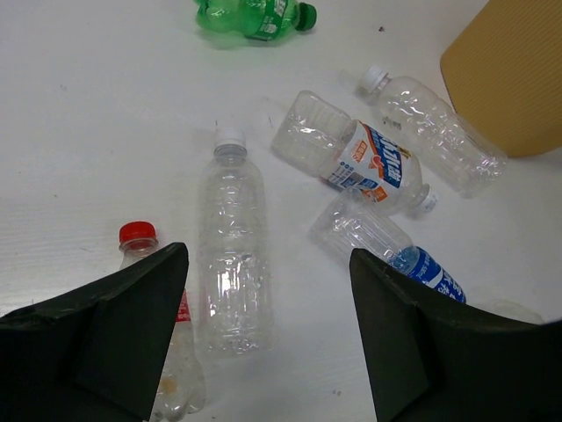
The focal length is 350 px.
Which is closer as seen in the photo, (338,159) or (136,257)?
(136,257)

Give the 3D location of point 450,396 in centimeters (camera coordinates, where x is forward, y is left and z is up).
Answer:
(6.5, -3.2, -3.5)

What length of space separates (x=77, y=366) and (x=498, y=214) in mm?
530

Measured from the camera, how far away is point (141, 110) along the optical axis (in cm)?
35.8

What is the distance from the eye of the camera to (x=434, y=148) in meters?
0.462

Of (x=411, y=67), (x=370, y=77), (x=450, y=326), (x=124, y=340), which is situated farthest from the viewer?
(x=411, y=67)

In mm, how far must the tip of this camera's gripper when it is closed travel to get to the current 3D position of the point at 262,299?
199

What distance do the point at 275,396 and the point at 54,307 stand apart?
0.280m

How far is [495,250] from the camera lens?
45.2 cm

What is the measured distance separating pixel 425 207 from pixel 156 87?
32.5 cm

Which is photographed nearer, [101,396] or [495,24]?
[101,396]

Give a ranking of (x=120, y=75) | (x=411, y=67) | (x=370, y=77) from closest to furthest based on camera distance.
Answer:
1. (x=120, y=75)
2. (x=370, y=77)
3. (x=411, y=67)

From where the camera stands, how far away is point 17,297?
27.5 cm

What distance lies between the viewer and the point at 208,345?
31.1 cm

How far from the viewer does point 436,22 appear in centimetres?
57.0

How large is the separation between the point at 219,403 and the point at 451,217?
1.152 ft

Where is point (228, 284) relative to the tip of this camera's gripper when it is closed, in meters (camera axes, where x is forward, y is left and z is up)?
(0.181, 0.044, -0.050)

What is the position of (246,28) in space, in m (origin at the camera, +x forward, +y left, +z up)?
(0.399, 0.040, 0.216)

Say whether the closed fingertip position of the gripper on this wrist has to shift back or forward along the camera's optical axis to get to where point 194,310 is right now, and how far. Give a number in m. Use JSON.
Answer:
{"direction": "forward", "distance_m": 0.166}

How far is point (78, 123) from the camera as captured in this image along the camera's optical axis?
0.334m

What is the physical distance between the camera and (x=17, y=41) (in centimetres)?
34.1

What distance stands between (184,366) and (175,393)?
20 mm

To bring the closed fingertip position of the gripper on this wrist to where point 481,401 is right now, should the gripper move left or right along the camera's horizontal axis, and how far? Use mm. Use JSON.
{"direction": "right", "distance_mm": 39}

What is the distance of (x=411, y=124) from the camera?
18.11 inches

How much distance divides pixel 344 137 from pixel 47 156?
11.21 inches

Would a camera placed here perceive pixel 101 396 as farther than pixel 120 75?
No

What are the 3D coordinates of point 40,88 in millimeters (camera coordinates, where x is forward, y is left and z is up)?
(333, 235, 123)
